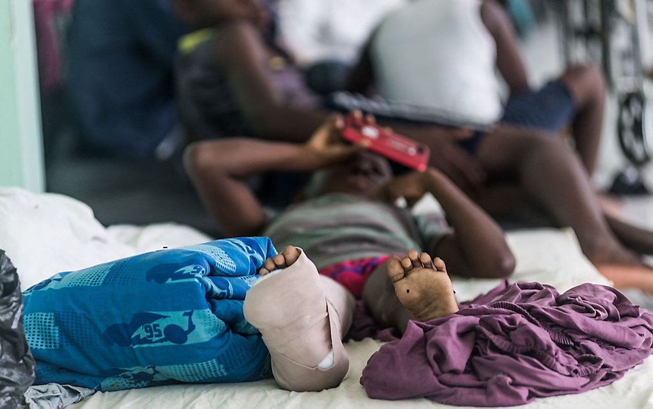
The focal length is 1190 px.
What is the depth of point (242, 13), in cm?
271.1
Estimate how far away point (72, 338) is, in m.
1.504
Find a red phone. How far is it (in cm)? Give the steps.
Pixel: (387, 144)
Edges: (345, 125), (427, 161)
Span in pixels = √((427 − 345)² + (161 − 125)²) = 90 px
True span ≈ 16.4 cm
Depth = focal length × true span ÷ span in pixels = 1190 × 16.4 ÷ 90 = 216.8 cm
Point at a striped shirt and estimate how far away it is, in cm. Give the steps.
Pixel: (354, 229)
Edges: (266, 229), (451, 230)
Span in pixels = √((451 − 266)² + (230 − 229)²) = 185 px
True span ≈ 30.4 cm
Depth = focal length × true span ÷ span in pixels = 1190 × 30.4 ÷ 185 = 195.5 cm
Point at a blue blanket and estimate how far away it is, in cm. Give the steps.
Pixel: (151, 320)
Edges: (27, 338), (241, 304)
Span in pixels = √((241 − 27)² + (338 − 304)²) = 217 px
True span ≈ 27.3 cm
Depth = focal length × true span ÷ span in pixels = 1190 × 27.3 ÷ 217 = 149.7 cm
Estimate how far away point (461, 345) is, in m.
1.469
